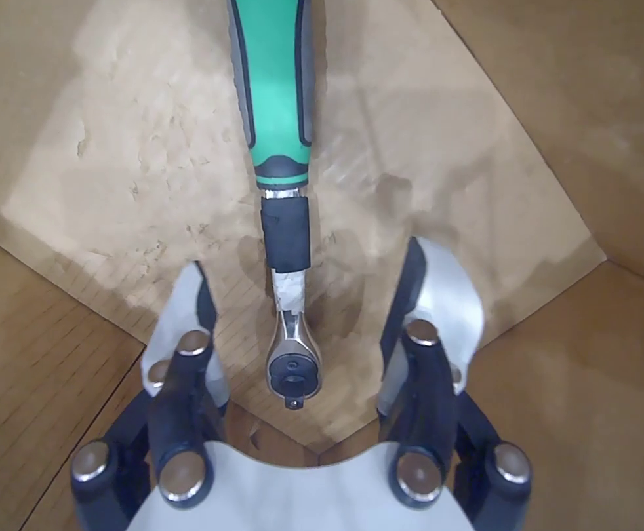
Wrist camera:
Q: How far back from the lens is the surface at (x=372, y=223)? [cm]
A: approx. 15cm
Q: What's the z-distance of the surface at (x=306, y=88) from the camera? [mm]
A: approx. 107mm
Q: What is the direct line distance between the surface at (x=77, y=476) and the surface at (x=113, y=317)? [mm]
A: approx. 125mm
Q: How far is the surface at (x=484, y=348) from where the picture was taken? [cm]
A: approx. 19cm
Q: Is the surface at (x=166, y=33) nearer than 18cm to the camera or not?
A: yes
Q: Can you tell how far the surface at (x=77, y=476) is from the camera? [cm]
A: approx. 7cm
